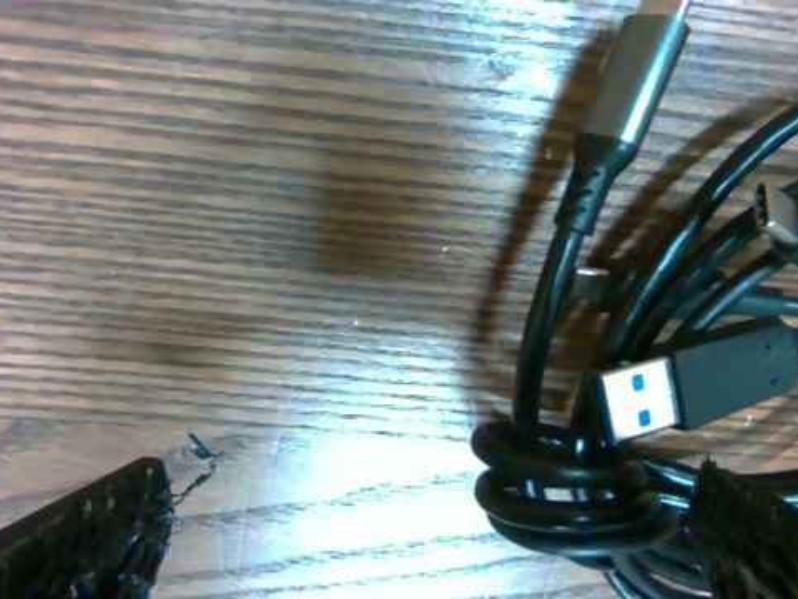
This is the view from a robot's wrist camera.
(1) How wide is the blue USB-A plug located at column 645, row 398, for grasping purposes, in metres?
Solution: about 0.012 metres
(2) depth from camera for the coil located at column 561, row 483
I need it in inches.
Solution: about 3.8 inches
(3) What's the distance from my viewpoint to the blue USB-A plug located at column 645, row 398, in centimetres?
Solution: about 8.7 centimetres
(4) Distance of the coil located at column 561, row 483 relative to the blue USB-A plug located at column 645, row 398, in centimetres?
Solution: about 2.3 centimetres
